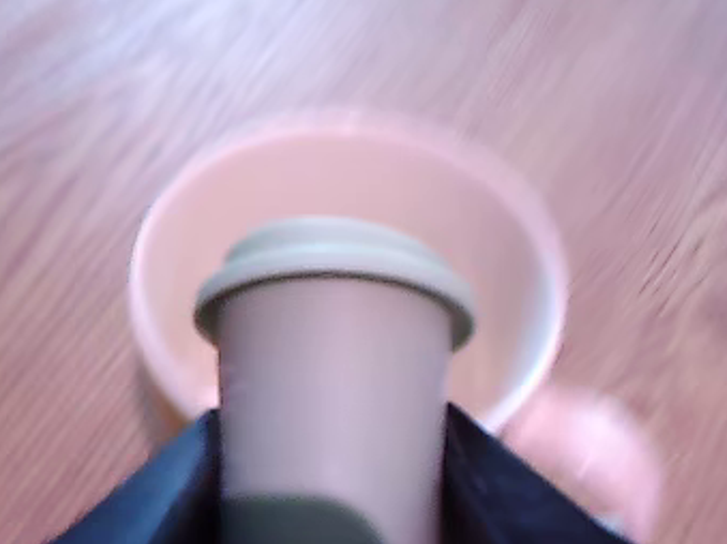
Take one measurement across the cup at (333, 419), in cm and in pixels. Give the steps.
Physical size ≈ 2.5 cm
Endpoints: (221, 419), (442, 419)
Size in the image = 442 - 221 = 221 px
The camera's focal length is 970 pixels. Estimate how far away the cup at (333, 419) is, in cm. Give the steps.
Depth = focal length · physical size / size in the image = 970 · 2.5 / 221 = 11.0 cm
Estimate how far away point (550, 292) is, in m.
0.185
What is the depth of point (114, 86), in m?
0.334
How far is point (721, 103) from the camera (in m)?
0.338
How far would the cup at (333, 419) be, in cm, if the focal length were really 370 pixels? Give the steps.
Depth = focal length · physical size / size in the image = 370 · 2.5 / 221 = 4.2 cm
